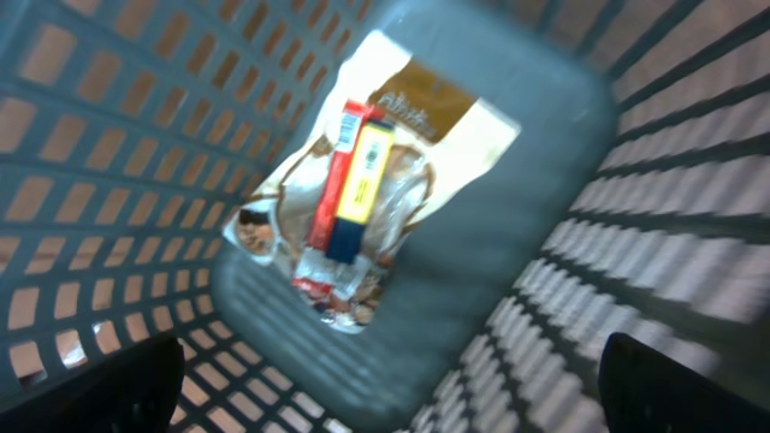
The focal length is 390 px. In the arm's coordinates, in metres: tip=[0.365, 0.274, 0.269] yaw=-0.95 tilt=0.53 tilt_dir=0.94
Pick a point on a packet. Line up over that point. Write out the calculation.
Packet: pixel (452, 134)
Where the gripper would land: (437, 270)
Offset right in the image ≈ 0.013 m
Offset up in the image ≈ 0.111 m
Image right, in the arm's axes = (cos(yaw), sin(yaw)) = (cos(-0.95), sin(-0.95)) = (0.582, -0.813)
Image up, in the arm's axes = (-sin(yaw), cos(yaw)) = (0.813, 0.582)
Move = offset right × image right + offset up × image up = 0.013 × (0.582, -0.813) + 0.111 × (0.813, 0.582) = (0.098, 0.054) m
Goal = tip + move = (0.365, 0.274) + (0.098, 0.054) = (0.463, 0.328) m
Distance to move = √(0.098² + 0.054²) = 0.112 m
Lined up to begin with (within 0.02 m)? 0.112 ≥ 0.02, so no
